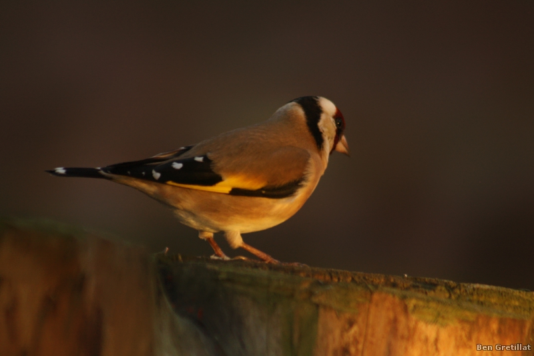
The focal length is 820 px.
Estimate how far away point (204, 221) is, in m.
0.319
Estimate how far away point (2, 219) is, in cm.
19.1
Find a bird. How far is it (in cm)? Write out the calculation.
Location: (238, 173)
Opposite edges: (46, 171), (348, 144)
Span in pixels = sqrt((348 - 46)^2 + (171 - 144)^2) = 303 px
Real span: about 11.8 cm
Depth = focal length * real span / span in pixels = 820 * 11.8 / 303 = 31.9 cm
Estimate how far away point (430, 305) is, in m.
0.222
